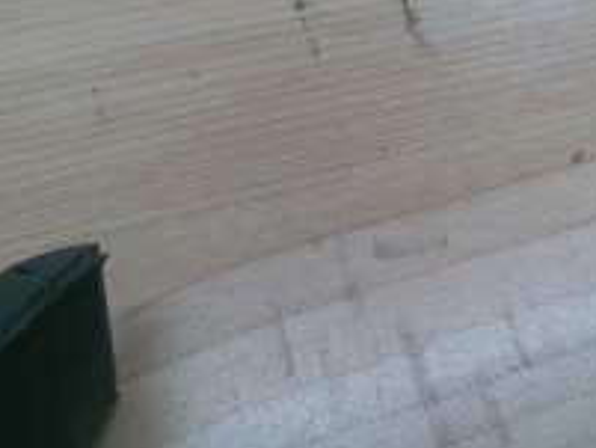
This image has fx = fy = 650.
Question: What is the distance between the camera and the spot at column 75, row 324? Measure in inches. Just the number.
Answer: 3.1

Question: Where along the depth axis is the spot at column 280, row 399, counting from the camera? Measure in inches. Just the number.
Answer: 3.9

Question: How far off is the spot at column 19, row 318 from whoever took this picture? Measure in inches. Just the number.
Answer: 2.8

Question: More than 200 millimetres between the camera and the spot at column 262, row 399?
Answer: No

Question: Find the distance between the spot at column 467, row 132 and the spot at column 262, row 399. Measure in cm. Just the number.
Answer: 6.1

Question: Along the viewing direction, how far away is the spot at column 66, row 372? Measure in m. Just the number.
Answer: 0.077

